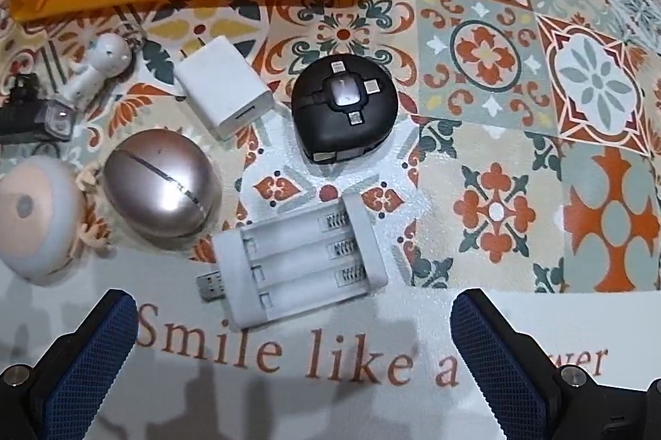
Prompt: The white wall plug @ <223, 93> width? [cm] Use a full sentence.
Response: To grasp the white wall plug @ <223, 93>, the gripper must open about 3.6 centimetres.

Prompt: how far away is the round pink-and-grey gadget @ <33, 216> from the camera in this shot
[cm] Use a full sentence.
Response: The round pink-and-grey gadget @ <33, 216> sits 17.4 centimetres from the camera.

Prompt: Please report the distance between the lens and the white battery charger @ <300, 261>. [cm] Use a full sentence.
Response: From the lens, the white battery charger @ <300, 261> is about 18.7 centimetres away.

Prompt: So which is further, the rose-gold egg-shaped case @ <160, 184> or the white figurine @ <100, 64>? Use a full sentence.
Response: Between the white figurine @ <100, 64> and the rose-gold egg-shaped case @ <160, 184>, the one that lies farther from the camera is the white figurine.

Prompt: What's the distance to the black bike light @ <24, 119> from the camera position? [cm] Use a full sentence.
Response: From the viewpoint of this photo, the black bike light @ <24, 119> is 19.6 centimetres away.

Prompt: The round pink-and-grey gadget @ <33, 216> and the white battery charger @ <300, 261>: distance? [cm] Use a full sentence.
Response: distance from the round pink-and-grey gadget @ <33, 216> to the white battery charger @ <300, 261> is roughly 14.3 centimetres

